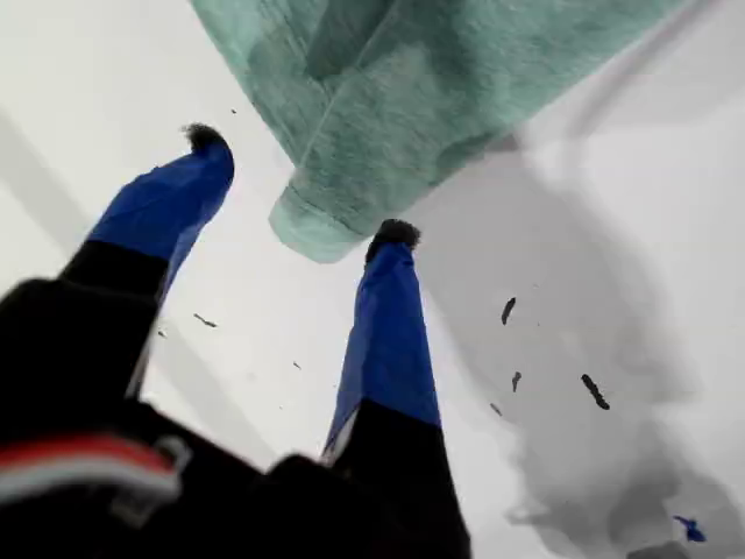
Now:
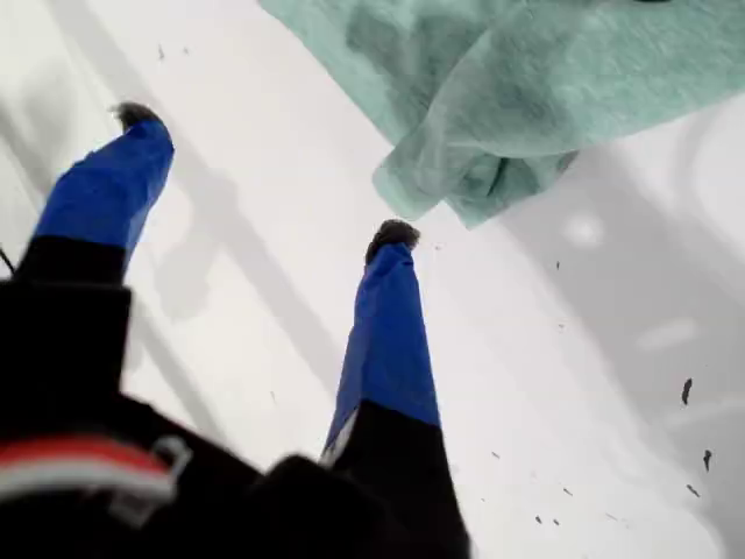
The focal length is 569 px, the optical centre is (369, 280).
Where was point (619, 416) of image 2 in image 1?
[440, 329]
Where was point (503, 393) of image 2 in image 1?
[313, 299]
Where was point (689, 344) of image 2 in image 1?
[522, 257]
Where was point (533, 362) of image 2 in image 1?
[346, 268]
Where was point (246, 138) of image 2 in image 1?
out of view
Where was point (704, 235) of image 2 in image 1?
[555, 125]
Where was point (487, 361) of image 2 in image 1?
[292, 264]
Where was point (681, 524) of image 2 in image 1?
[496, 432]
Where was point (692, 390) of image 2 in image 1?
[519, 307]
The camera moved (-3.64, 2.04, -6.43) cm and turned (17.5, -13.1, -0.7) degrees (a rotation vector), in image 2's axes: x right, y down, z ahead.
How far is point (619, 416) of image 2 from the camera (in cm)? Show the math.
Match in image 1: (440, 329)
Lens distortion: small
With the camera's turn undone = (440, 329) rotated by (-17.5, 13.1, 0.7) degrees = (589, 526)
Shift in y = 526 - 416 = 110 px
Pixels from centre = 526 - 280 = 246 px
Depth = (focal length * move down - pixels from centre * move ahead) / shift = (569 * 2.04 - 246 * (-6.43)) / 110 = (1160.76 - (-1581.78)) / 110 = 2742.54 / 110 = 24.9 cm
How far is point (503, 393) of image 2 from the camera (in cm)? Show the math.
Match in image 1: (313, 299)
Lens distortion: small
With the camera's turn undone = (313, 299) rotated by (-17.5, 13.1, 0.7) degrees = (444, 482)
Shift in y = 482 - 393 = 89 px
Pixels from centre = 482 - 280 = 202 px
Depth = (focal length * move down - pixels from centre * move ahead) / shift = (569 * 2.04 - 202 * (-6.43)) / 89 = (1160.76 - (-1298.86)) / 89 = 2459.62 / 89 = 27.6 cm
